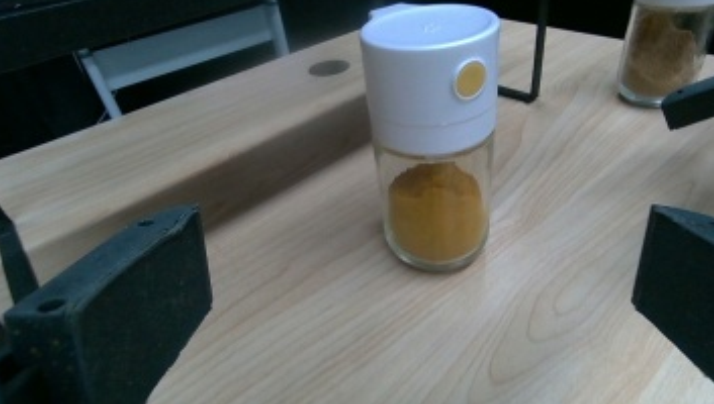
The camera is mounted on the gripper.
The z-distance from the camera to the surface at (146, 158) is 37.8 cm.
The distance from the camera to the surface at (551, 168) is 30.2 cm.
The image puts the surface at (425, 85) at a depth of 17.6 cm.
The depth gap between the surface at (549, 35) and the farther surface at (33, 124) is 102.0 cm.
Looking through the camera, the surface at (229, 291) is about 24.8 cm away.
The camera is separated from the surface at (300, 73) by 48.7 cm.
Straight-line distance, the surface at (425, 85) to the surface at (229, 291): 15.6 cm.
